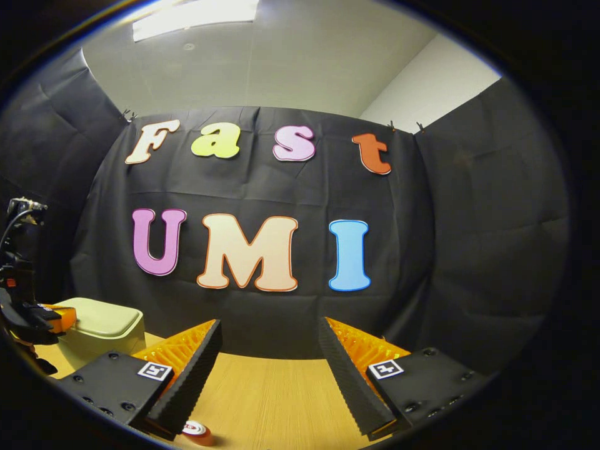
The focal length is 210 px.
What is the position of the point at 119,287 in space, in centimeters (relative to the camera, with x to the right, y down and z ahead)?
(-76.5, 30.9, 54.8)

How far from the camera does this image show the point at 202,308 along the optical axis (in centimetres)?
60.7

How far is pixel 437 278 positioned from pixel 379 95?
232.2 centimetres

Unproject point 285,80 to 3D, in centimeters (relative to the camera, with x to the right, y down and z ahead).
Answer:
(-7.4, -182.1, 165.3)

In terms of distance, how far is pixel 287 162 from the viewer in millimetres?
836

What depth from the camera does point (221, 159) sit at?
784 millimetres

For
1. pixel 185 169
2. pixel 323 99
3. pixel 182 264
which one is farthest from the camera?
pixel 323 99

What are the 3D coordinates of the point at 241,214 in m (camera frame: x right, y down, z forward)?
(-0.219, -0.048, 0.728)

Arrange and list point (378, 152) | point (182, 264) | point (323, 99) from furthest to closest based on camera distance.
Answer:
point (323, 99) → point (378, 152) → point (182, 264)

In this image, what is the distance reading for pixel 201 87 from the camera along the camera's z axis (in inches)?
61.58

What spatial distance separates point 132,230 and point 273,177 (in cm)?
67.0

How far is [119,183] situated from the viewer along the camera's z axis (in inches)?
25.92

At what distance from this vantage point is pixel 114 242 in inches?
23.26

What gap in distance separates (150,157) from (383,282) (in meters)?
1.24

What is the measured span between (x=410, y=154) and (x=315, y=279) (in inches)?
37.85

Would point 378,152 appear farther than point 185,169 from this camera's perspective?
Yes

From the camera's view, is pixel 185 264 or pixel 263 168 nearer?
pixel 185 264

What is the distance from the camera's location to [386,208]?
0.83m

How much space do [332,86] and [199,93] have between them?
5.130ft

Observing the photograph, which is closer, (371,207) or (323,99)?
(371,207)

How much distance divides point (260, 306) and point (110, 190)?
96.2 centimetres

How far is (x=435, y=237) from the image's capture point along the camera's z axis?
84.2cm

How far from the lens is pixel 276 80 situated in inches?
64.58
